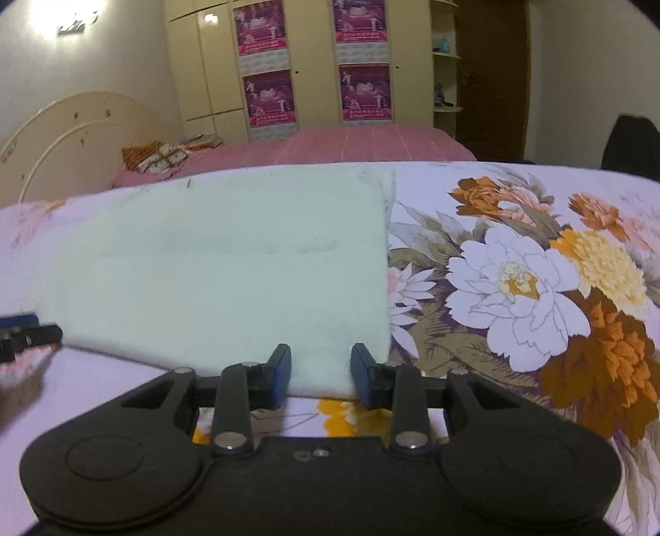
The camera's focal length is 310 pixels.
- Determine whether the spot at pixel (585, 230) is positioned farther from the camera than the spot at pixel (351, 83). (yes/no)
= no
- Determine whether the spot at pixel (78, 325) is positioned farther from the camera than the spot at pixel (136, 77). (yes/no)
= no
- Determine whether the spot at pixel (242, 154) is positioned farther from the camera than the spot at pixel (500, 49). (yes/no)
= no
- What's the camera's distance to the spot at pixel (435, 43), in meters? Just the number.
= 1.81
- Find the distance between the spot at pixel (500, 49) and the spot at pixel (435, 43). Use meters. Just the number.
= 0.68
